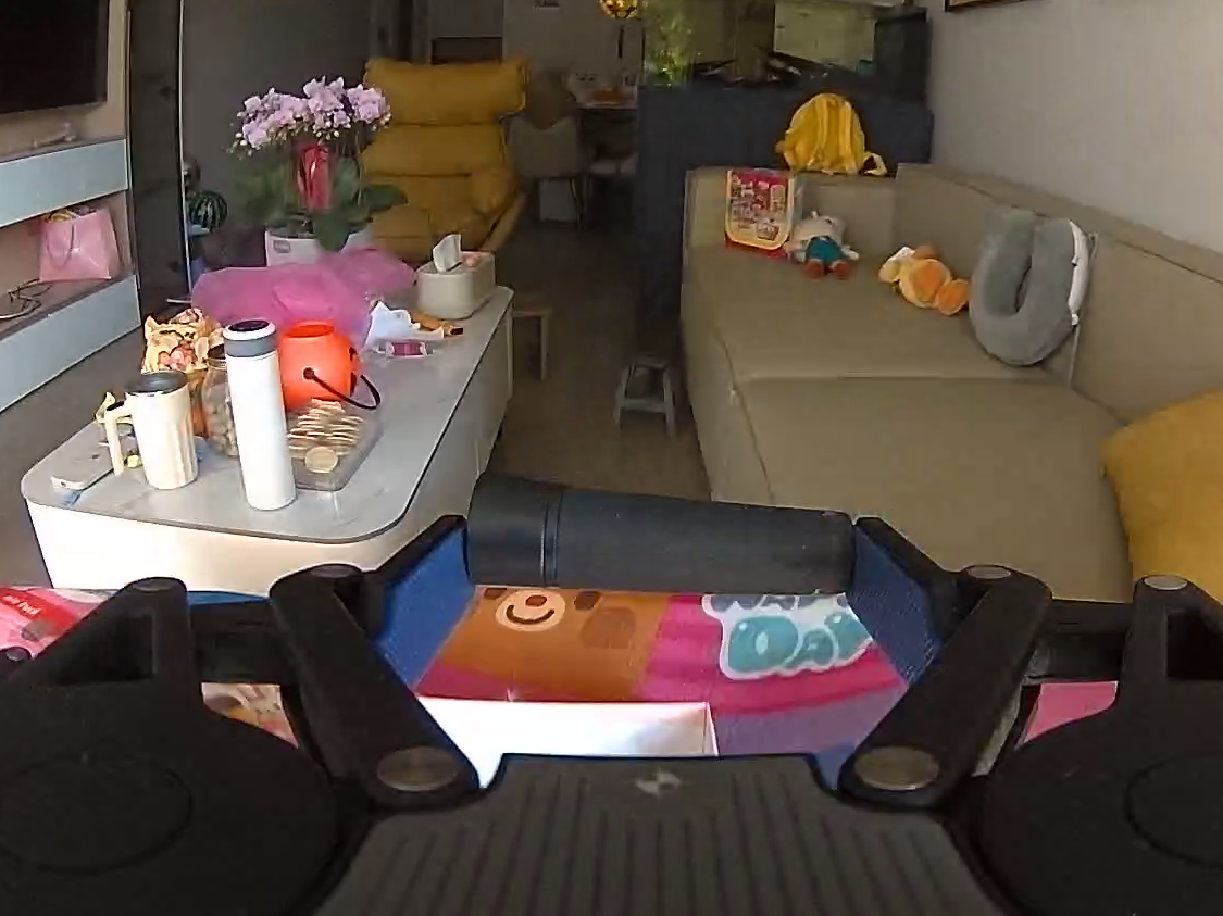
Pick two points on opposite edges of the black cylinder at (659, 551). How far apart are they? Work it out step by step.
Physical size ~ 1.6 cm
Edges: (657, 591), (663, 497)
Apparent size = sqrt((663 - 657)**2 + (591 - 497)**2) = 94 px
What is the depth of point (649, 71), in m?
2.700
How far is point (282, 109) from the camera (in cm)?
156.7
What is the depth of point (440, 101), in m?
2.755
